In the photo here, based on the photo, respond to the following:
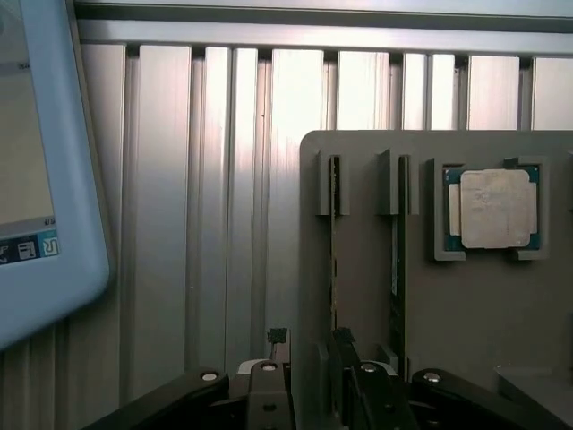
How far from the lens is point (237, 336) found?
21.1 cm

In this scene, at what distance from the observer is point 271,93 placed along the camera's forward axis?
21.2 centimetres

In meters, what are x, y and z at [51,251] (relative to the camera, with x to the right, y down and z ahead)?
(-0.119, 0.016, 0.178)

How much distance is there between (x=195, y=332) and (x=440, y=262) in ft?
0.50

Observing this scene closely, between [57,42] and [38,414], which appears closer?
[57,42]

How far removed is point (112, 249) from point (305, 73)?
15.1 centimetres

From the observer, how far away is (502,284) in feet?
0.67

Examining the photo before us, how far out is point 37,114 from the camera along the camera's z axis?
0.586 ft

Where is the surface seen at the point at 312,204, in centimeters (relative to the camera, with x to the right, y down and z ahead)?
(1.6, -0.9, 20.7)

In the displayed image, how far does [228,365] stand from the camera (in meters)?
0.21

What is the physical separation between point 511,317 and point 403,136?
4.89 inches

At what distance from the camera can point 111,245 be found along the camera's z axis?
0.638 ft

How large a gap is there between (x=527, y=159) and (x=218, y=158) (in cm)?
17.5

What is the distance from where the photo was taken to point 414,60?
0.21 meters

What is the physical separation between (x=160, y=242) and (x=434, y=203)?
0.523 feet

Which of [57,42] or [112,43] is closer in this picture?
[57,42]

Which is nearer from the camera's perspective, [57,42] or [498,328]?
[57,42]

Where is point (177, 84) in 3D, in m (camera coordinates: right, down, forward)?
(-0.065, -0.081, 0.211)

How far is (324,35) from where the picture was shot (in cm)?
21.2

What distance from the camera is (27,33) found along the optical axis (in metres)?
0.18
